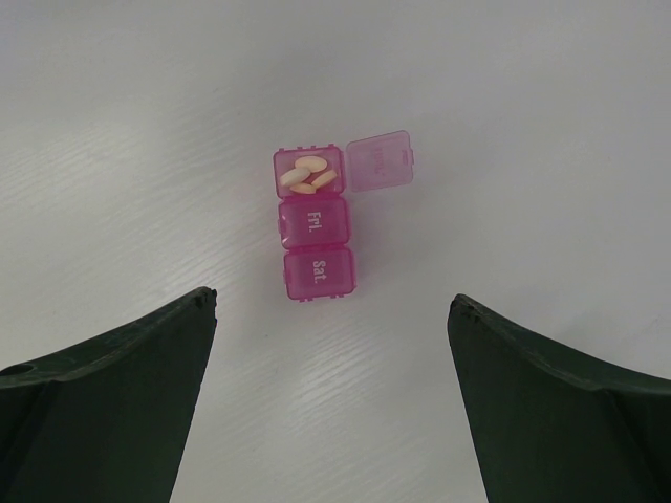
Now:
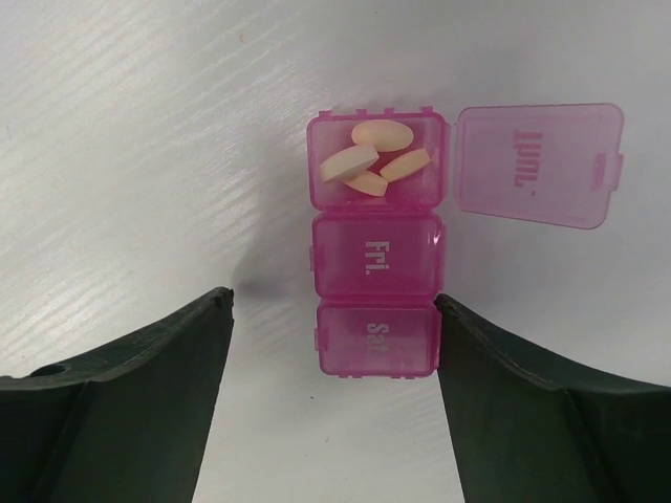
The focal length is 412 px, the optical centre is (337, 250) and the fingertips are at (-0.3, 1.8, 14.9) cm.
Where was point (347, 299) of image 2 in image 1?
[300, 248]
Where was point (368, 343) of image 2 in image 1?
[315, 274]
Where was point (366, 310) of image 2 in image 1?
[311, 254]
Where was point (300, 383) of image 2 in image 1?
[259, 324]
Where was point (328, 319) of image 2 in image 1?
[290, 262]
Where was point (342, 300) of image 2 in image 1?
[297, 249]
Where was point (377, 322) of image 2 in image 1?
[319, 260]
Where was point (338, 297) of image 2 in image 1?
[295, 248]
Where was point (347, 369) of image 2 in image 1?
[304, 294]
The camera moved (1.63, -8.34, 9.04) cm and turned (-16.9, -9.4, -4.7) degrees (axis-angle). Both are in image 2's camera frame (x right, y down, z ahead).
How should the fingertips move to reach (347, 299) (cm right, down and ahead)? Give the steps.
Same point in image 1: (300, 248)
Lens distortion: small
Without the rotation = (300, 248) rotated by (16.9, 9.4, 4.7) degrees = (374, 122)
Disparity in y = 122 - 299 = -177 px
Pixels from centre = 122 - 250 = -128 px
Depth = (focal length * move down - pixels from centre * move ahead) / disparity = (412 * (-8.34) - (-128) * 9.04) / (-177) = (-3436.08 - (-1157.12)) / (-177) = -2278.96 / (-177) = 12.9 cm
Right of the camera = (x - centre x) * depth / focal length = (347 - 337) * 12.9 / 412 = 0.3 cm
Down from the camera = (y - centre y) * depth / focal length = (299 - 250) * 12.9 / 412 = 1.5 cm
From the fingertips = (right, down, depth) - fingertips = (0.3, 1.5, 12.9) - (-0.3, 1.8, 14.9) = (0.6, -0.3, -2.0) cm
Between the fingers? maybe
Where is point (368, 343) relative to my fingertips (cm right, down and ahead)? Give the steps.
Same point in image 1: (315, 274)
Lens distortion: small
Without the rotation = (315, 274) rotated by (16.9, 9.4, 4.7) degrees = (387, 151)
Disparity in y = 151 - 343 = -192 px
Pixels from centre = 151 - 250 = -99 px
Depth = (focal length * move down - pixels from centre * move ahead) / disparity = (412 * (-8.34) - (-99) * 9.04) / (-192) = (-3436.08 - (-894.96)) / (-192) = -2541.12 / (-192) = 13.2 cm
Right of the camera = (x - centre x) * depth / focal length = (368 - 337) * 13.2 / 412 = 1.0 cm
Down from the camera = (y - centre y) * depth / focal length = (343 - 250) * 13.2 / 412 = 3.0 cm
From the fingertips = (right, down, depth) - fingertips = (1.0, 3.0, 13.2) - (-0.3, 1.8, 14.9) = (1.3, 1.2, -1.7) cm
Between the fingers? yes
